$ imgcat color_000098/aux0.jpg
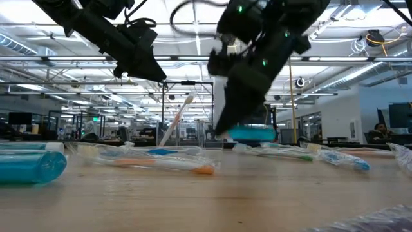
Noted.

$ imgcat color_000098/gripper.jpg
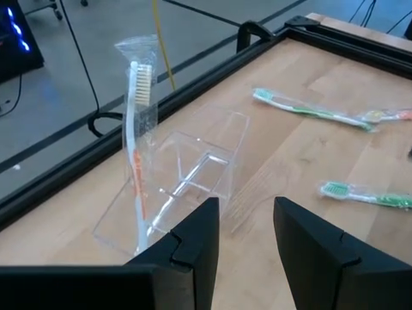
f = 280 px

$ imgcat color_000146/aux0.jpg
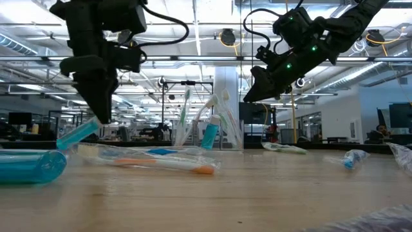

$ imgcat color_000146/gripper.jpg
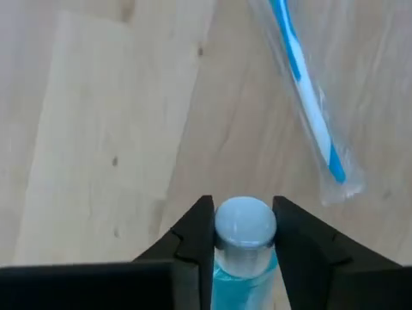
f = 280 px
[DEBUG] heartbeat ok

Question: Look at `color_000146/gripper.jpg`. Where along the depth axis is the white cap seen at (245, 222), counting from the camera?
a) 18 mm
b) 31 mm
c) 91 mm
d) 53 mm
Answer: c) 91 mm

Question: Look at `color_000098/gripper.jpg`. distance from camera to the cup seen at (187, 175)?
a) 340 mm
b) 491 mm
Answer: a) 340 mm

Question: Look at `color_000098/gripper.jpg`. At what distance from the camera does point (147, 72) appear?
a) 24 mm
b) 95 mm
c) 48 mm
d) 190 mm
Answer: d) 190 mm

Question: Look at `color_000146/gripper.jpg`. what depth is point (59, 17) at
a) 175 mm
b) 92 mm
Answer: a) 175 mm

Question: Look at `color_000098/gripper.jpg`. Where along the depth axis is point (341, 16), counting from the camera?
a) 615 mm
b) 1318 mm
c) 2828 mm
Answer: c) 2828 mm

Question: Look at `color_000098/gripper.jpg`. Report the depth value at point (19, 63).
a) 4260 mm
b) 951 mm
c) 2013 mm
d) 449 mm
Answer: c) 2013 mm

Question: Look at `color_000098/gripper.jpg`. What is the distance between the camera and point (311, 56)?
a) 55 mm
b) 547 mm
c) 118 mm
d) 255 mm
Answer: b) 547 mm

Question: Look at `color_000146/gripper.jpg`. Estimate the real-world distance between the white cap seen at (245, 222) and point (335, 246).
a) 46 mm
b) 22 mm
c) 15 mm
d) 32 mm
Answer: d) 32 mm

